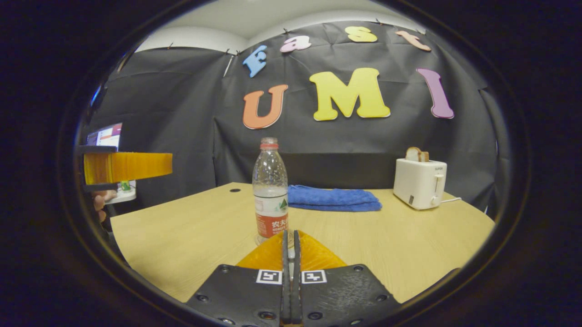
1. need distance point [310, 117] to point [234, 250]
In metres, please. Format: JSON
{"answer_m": 0.633}
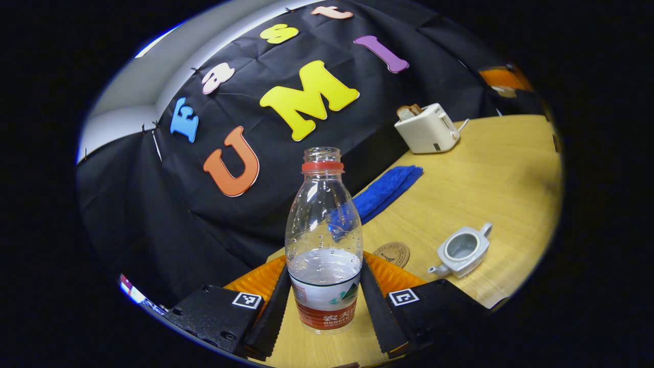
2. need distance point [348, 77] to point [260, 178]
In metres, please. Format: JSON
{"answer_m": 0.584}
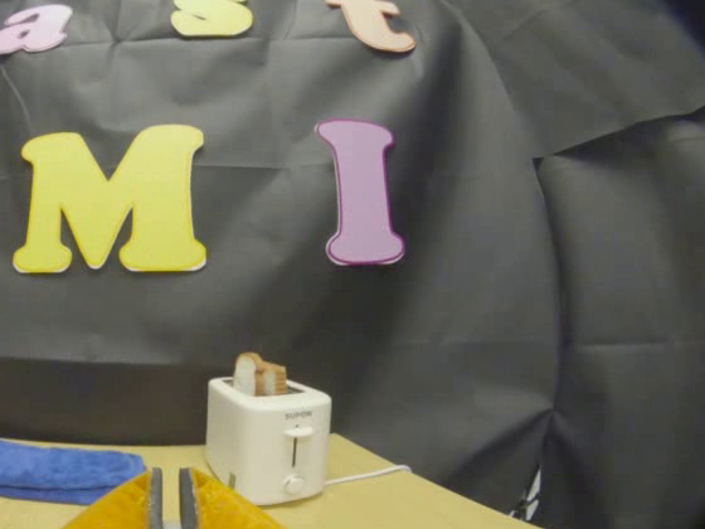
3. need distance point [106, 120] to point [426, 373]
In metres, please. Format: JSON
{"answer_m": 0.789}
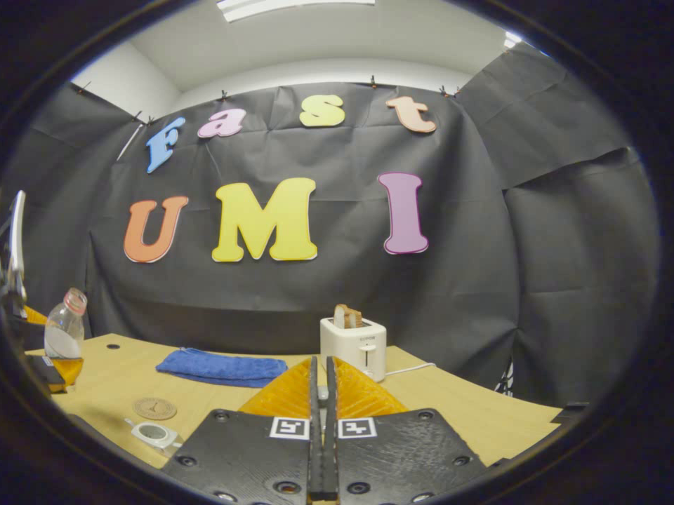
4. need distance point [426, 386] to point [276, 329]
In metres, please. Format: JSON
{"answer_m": 0.454}
